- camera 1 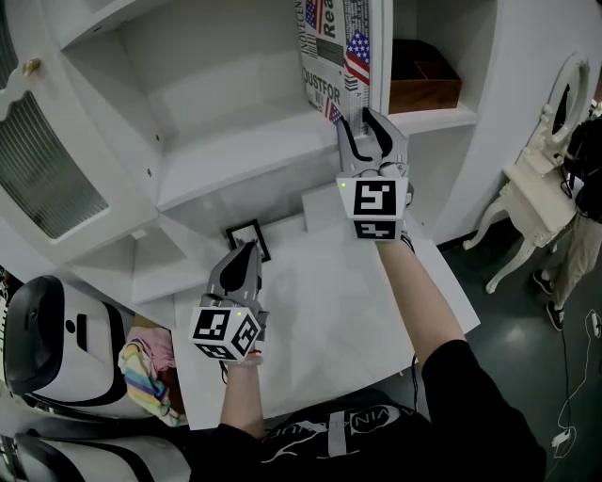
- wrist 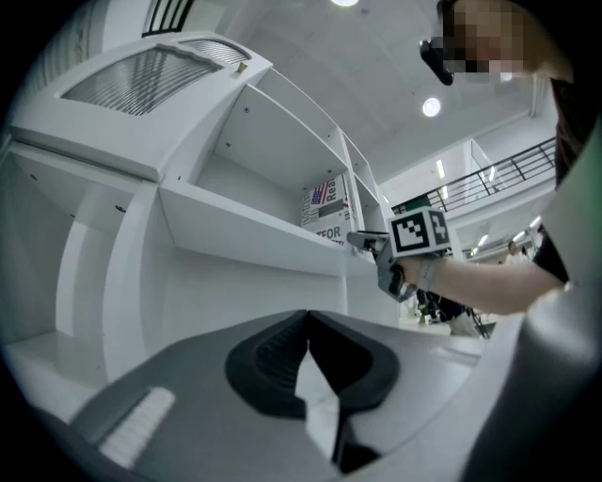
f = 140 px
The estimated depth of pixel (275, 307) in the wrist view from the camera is 16.2 inches.
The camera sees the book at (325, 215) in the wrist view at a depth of 17.0 inches.
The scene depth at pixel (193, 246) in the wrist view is 10.0 inches.
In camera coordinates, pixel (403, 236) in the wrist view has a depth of 7.4 inches.
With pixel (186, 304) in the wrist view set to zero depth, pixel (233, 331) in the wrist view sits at -7.3 inches.
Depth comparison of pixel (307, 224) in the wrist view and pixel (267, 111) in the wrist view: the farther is pixel (307, 224) in the wrist view.
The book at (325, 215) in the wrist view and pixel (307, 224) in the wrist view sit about 2.9 inches from each other.
